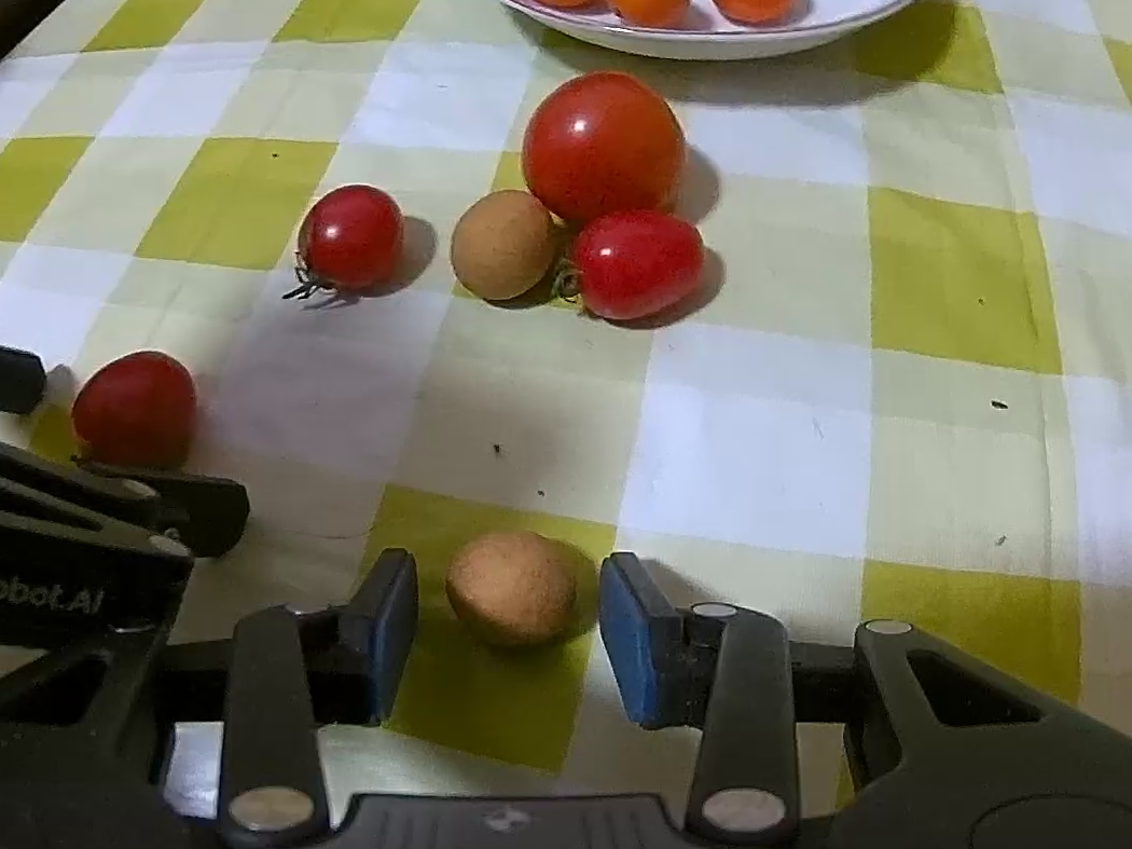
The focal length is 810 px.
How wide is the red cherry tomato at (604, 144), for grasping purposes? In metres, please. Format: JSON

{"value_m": 0.043}

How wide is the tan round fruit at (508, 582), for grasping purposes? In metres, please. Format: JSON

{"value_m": 0.024}

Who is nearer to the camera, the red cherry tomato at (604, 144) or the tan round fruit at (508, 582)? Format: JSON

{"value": "tan round fruit"}

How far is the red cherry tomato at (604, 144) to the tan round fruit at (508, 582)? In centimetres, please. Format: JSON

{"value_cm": 11.4}

